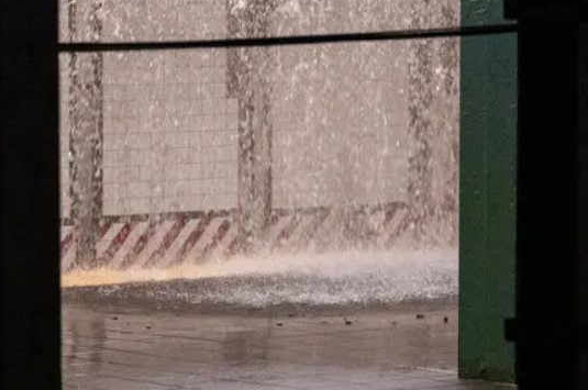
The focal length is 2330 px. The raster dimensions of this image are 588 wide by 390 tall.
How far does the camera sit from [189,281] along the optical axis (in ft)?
51.1

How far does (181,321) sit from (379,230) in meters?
5.30

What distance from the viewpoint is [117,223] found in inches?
644

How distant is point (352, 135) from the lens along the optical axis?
705 inches

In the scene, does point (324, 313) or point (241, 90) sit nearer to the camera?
point (324, 313)

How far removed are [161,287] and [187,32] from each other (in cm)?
244

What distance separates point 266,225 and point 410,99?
5.81 feet

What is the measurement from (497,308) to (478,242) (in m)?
0.31

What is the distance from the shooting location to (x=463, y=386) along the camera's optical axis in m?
10.2

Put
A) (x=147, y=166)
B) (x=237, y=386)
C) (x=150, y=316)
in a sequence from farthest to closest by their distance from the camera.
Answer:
1. (x=147, y=166)
2. (x=150, y=316)
3. (x=237, y=386)

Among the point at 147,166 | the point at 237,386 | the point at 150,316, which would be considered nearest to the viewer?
the point at 237,386

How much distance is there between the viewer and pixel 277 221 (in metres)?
17.3

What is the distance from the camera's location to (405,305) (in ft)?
45.1

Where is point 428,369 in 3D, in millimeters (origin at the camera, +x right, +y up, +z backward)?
(619, -807, -10773)

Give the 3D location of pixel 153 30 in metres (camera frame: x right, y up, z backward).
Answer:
(-1.00, 1.17, -16.60)

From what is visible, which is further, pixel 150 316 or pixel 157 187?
pixel 157 187

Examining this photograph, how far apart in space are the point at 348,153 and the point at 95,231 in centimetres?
256

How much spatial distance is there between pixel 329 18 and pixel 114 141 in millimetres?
2249

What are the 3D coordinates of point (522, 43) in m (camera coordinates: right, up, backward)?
(0.48, 0.32, -4.93)

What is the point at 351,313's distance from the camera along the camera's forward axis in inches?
523

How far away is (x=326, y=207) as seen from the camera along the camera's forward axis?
17.7 m

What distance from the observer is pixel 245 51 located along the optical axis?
17.2 meters
